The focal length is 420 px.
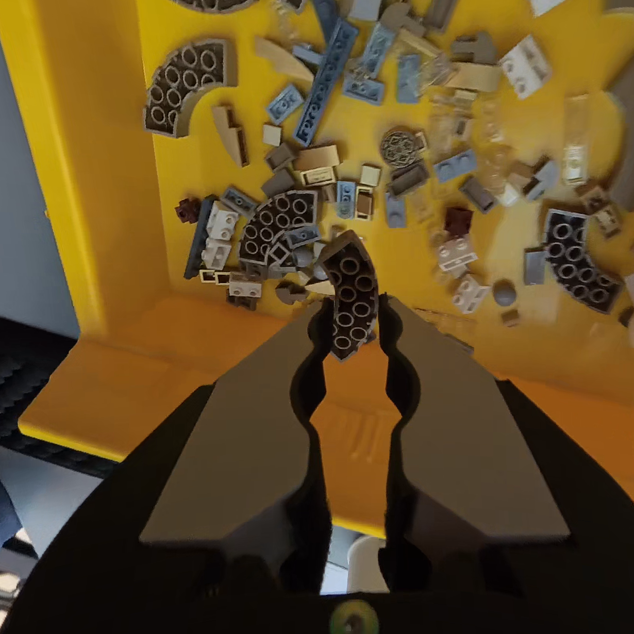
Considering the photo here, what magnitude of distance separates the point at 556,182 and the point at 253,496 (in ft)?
0.54

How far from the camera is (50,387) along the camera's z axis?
19.2 cm

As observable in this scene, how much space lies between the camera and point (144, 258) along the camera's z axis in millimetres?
222

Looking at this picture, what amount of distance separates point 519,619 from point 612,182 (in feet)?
0.53

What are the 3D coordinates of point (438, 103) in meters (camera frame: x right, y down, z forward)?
(0.048, -0.081, 0.160)

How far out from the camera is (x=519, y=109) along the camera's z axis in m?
0.15

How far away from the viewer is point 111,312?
0.21 metres

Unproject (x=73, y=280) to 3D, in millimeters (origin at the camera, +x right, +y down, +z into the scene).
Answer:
(-107, -15, 201)

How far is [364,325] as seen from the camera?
15.3cm

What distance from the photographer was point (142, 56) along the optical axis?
7.55 inches

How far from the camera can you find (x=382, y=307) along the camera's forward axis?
126mm

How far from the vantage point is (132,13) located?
18.3cm

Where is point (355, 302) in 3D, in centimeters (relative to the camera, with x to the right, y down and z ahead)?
(1.5, -0.5, 14.6)

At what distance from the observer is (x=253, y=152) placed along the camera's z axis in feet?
0.64
